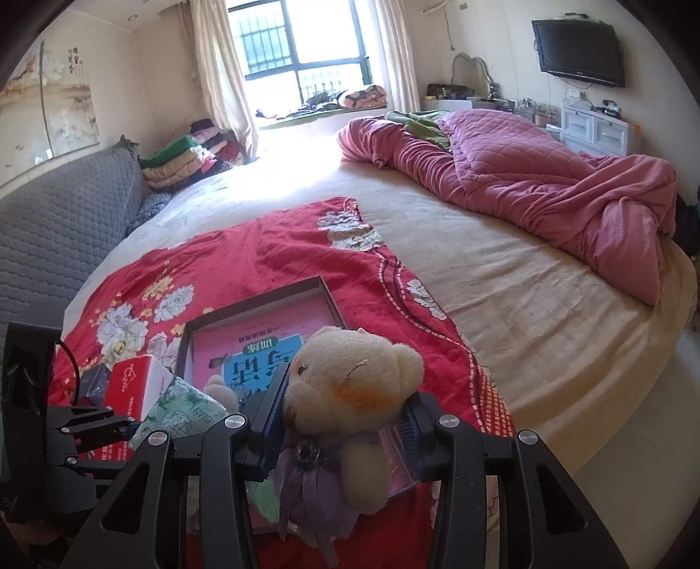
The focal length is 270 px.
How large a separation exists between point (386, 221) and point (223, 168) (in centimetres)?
173.9

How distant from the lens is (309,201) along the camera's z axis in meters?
0.742

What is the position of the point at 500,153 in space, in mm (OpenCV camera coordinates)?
(374, -352, 503)

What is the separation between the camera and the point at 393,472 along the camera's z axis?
20.0cm

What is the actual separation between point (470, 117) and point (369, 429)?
106.8 centimetres

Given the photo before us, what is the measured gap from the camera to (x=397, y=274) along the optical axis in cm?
39.8

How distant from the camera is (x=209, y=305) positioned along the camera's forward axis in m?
0.441

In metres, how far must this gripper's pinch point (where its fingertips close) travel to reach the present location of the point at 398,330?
0.203

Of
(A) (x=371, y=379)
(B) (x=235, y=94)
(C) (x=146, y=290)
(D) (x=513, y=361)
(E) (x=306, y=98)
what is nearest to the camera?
(A) (x=371, y=379)

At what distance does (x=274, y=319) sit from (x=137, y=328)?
0.331m

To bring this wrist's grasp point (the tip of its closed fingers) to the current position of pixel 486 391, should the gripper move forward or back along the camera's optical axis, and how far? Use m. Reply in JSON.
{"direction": "forward", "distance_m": 0.102}

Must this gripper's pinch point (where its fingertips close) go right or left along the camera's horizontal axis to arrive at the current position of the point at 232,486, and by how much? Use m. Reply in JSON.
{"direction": "left", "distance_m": 0.029}

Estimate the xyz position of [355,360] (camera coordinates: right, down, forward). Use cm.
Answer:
(0.4, 2.1, 9.2)

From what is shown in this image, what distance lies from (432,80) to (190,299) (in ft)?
11.216

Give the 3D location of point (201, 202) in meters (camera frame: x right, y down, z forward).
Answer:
(-0.674, -0.456, 1.080)

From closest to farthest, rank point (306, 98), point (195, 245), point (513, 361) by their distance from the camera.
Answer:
point (513, 361)
point (195, 245)
point (306, 98)

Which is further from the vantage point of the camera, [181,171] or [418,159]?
[181,171]

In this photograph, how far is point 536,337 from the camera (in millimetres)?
275

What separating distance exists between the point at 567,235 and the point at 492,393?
0.367m

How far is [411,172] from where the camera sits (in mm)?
719

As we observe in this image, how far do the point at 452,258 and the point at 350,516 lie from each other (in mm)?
415

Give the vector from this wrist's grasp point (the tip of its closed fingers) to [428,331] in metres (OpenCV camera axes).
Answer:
(0.096, 0.000, 0.174)

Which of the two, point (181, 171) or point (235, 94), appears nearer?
point (181, 171)

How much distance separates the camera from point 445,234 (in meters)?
0.487

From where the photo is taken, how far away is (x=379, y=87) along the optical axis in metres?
2.308

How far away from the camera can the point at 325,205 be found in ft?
2.150
